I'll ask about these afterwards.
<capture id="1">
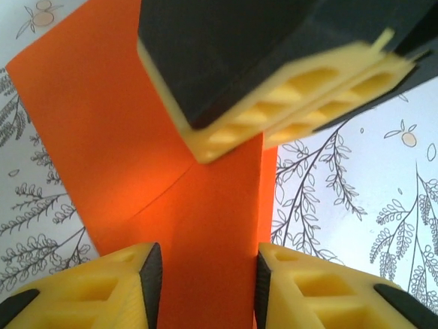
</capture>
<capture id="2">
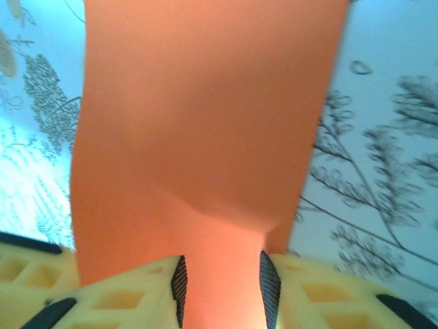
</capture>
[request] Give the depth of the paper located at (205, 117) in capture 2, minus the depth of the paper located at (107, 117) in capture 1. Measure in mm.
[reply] -35 millimeters
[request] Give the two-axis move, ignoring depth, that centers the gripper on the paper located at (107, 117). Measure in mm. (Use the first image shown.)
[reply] 42 millimeters left, 29 millimeters up
